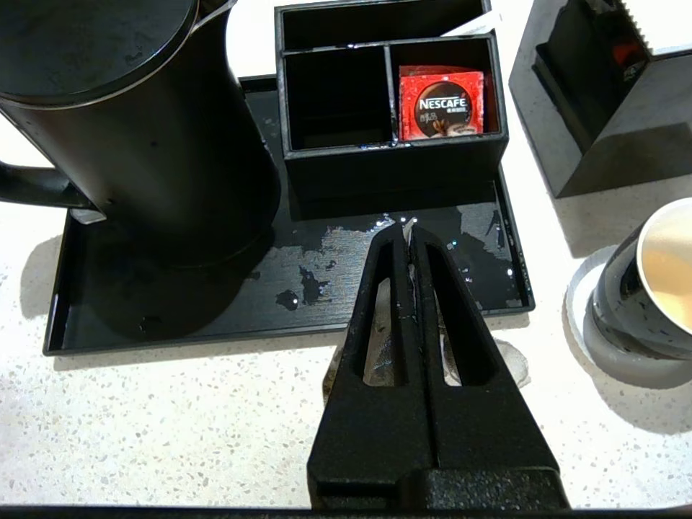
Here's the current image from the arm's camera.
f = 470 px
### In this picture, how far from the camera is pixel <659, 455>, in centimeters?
approximately 30 centimeters

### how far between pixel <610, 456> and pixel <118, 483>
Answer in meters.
approximately 0.33 meters

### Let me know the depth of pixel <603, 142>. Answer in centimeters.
approximately 31 centimeters

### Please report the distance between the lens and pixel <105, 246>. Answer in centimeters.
approximately 38 centimeters

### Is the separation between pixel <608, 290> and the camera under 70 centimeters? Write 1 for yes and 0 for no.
1

